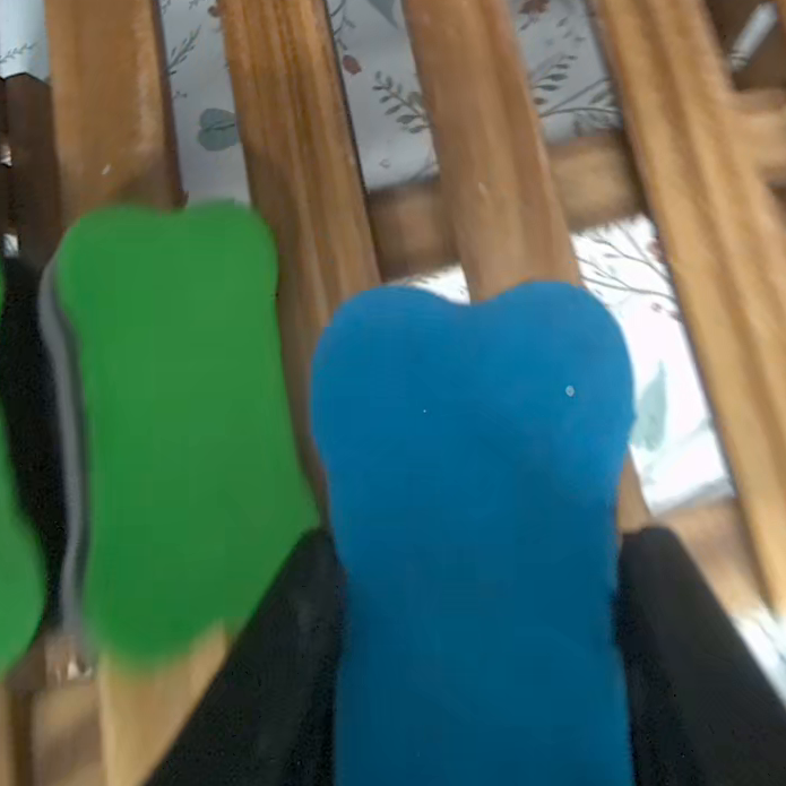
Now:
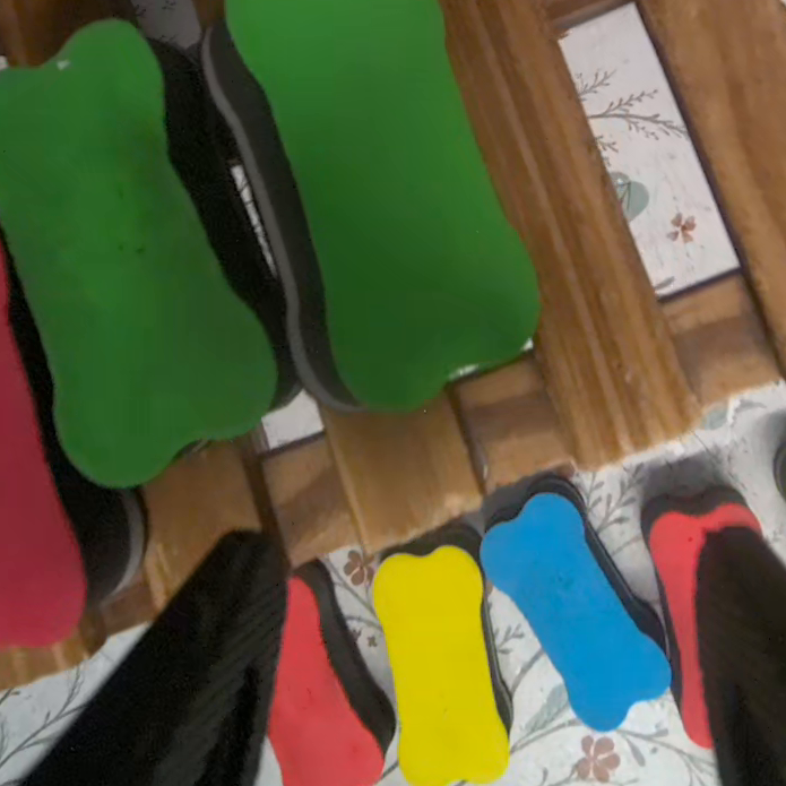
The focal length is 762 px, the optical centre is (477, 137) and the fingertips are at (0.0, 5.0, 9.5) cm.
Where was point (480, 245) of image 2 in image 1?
[264, 503]
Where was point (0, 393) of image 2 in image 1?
out of view
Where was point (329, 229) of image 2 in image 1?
[112, 472]
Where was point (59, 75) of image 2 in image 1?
out of view
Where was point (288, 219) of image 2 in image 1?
[82, 453]
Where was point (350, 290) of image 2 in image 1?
[126, 532]
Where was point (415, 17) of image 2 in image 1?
[248, 271]
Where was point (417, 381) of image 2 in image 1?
[166, 636]
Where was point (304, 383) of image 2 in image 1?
[67, 622]
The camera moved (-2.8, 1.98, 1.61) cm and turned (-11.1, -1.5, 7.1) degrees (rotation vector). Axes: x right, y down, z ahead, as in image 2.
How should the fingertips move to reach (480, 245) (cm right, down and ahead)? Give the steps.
Same point in image 1: (264, 503)
Lens distortion: small
Corrected for the turn = (264, 503) rotated by (11.1, 1.5, -7.1) degrees = (334, 353)
Shift in x = 334 - 480 = -146 px
Pixels from centre = 334 - 477 = -143 px
Depth = (focal length · move right - pixels from centre · move ahead) / shift = (762 · (-2.8) - (-143) · 1.61) / (-146) = (-2133.6 - (-230.23)) / (-146) = -1903.37 / (-146) = 13.0 cm
Right of the camera ≈ 0.0 cm
Down from the camera ≈ 1.7 cm
Offset = (right, down, depth) - fingertips = (0.0, 1.7, 13.0) - (0.0, 5.0, 9.5) = (0.0, -3.3, 3.5) cm
Is that point where the fingertips would close? no
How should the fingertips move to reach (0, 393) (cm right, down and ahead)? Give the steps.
Same point in image 1: out of view, so can't triangulate
Estimated depth ≈ 12.9 cm
Right of the camera ≈ -8.1 cm
Down from the camera ≈ 4.1 cm
Offset = (right, down, depth) - fingertips = (-8.1, 4.1, 12.9) - (0.0, 5.0, 9.5) = (-8.1, -0.9, 3.4) cm
Is that point where the fingertips would close? no
